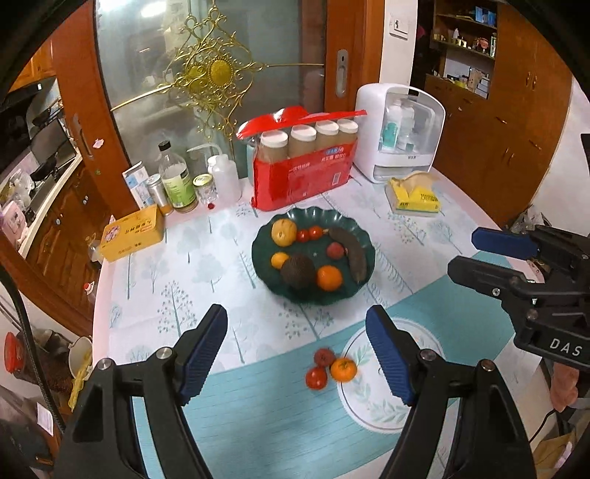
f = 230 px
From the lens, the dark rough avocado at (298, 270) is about 36.7 cm away.
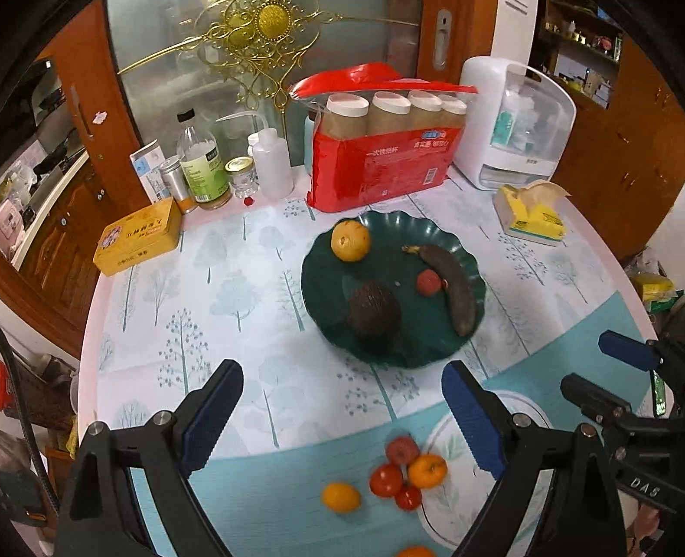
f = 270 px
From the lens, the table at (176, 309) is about 32.3 cm away.
